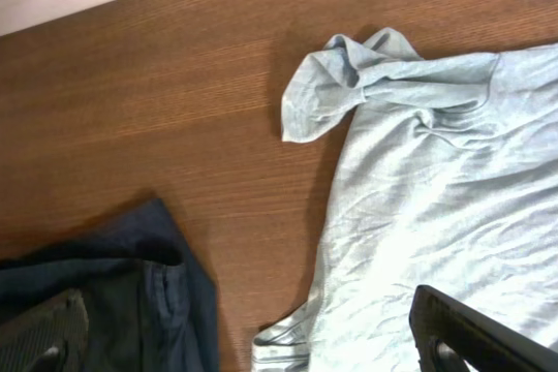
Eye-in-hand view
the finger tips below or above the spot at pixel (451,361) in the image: above
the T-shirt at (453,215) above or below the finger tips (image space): above
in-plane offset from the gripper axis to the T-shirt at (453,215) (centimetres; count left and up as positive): [-17.7, -7.9]
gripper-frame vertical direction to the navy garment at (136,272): down
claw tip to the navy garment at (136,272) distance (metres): 0.250
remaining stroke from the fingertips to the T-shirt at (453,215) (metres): 0.181
